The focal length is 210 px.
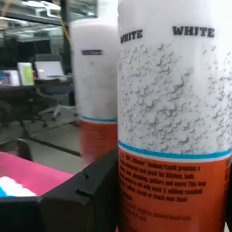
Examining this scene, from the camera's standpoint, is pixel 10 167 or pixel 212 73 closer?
pixel 212 73

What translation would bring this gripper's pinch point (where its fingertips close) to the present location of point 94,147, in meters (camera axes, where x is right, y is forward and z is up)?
(-0.041, 0.024, 0.000)

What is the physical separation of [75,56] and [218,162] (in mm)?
94

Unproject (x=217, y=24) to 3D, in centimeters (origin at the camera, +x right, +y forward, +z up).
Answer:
(3.1, 6.0, 2.8)

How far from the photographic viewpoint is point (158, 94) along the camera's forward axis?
6.5 cm

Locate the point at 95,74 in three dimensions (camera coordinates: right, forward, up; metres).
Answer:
(-0.010, 0.116, 0.022)

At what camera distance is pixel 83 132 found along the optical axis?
13.4cm

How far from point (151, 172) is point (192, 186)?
0.014 metres

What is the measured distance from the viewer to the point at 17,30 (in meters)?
3.610

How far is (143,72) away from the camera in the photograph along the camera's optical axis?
0.067m

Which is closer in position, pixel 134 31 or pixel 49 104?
pixel 134 31

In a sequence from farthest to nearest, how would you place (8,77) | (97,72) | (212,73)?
(8,77), (97,72), (212,73)

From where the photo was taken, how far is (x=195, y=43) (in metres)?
0.060

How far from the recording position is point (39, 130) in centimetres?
332.4

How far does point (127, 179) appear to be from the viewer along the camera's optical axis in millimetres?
75

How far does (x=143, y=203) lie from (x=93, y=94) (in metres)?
0.068

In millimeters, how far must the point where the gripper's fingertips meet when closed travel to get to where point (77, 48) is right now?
76

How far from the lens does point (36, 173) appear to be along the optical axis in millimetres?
297

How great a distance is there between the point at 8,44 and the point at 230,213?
4028 millimetres

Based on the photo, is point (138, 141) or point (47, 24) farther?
point (47, 24)

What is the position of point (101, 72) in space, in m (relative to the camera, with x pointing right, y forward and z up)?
(-0.007, 0.114, 0.023)

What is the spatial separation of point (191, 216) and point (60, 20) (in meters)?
4.546

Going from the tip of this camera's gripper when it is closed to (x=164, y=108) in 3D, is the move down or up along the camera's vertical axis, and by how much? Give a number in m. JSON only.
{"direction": "up", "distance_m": 0.021}

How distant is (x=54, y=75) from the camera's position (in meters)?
2.696

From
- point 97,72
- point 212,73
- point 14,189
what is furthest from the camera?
point 14,189

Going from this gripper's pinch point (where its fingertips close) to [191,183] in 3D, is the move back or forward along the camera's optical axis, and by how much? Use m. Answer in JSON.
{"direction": "back", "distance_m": 0.042}

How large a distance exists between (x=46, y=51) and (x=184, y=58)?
4.194 meters
